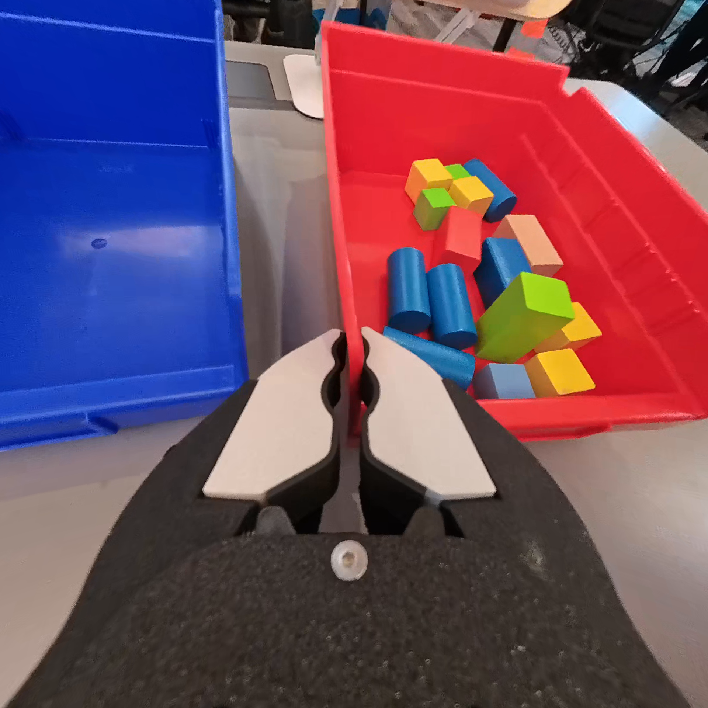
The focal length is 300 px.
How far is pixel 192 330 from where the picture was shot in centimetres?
19.8

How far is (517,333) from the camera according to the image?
0.616ft

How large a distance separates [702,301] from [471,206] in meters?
0.171

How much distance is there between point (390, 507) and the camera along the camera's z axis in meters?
0.072

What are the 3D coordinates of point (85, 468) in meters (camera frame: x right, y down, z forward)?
(-0.138, 0.059, 0.153)

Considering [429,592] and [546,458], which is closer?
[429,592]

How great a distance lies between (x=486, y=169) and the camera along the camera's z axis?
28.9 centimetres

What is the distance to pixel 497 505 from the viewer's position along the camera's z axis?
6.1cm

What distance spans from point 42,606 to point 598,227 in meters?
0.389

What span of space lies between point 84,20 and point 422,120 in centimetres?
26.3

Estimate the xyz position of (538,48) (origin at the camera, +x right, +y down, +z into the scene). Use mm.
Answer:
(1794, -2963, 2881)

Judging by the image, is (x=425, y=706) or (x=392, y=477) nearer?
(x=425, y=706)

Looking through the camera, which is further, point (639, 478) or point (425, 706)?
point (639, 478)

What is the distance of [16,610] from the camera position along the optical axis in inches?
4.93

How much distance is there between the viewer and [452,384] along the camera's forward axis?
9.3 cm

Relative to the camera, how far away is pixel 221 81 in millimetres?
156

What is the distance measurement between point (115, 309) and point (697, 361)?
35.4 cm

